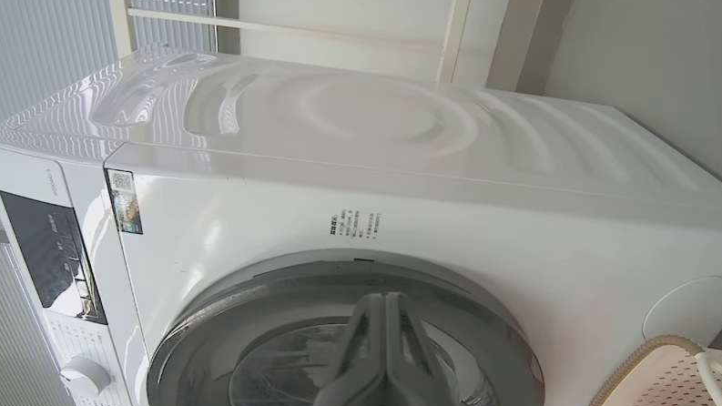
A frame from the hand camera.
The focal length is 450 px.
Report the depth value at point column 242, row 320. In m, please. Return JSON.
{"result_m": 0.453}
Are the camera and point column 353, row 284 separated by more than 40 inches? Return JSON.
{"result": false}
